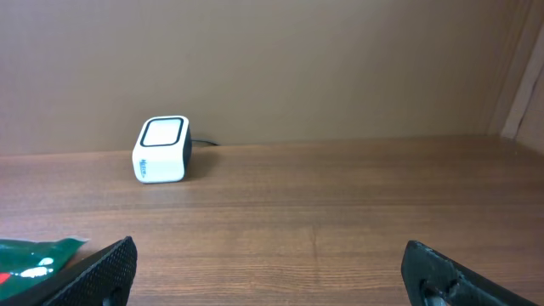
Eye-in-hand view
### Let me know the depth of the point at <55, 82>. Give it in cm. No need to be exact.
Roughly 57 cm.

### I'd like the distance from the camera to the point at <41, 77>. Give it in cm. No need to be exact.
Roughly 57 cm.

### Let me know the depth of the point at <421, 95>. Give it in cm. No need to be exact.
Roughly 61 cm.

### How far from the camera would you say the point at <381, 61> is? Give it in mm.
Roughly 576 mm.

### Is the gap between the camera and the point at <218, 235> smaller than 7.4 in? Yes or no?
No.

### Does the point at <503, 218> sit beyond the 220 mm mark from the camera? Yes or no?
Yes.

